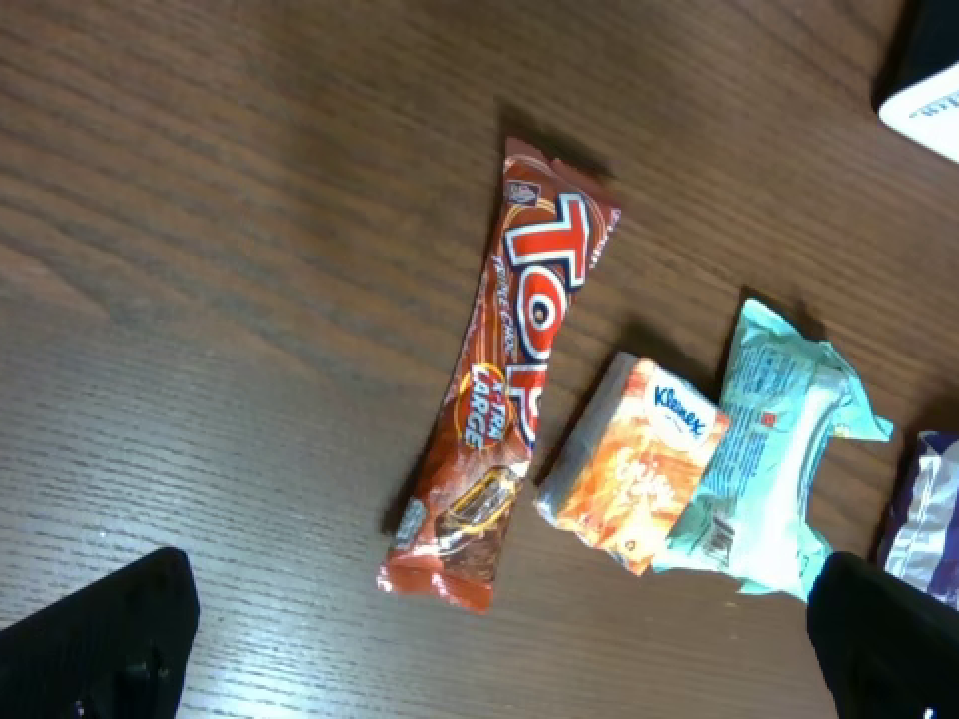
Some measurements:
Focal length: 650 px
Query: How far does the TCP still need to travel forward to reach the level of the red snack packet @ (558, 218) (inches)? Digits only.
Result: 6.1
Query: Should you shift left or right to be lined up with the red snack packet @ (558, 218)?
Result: right
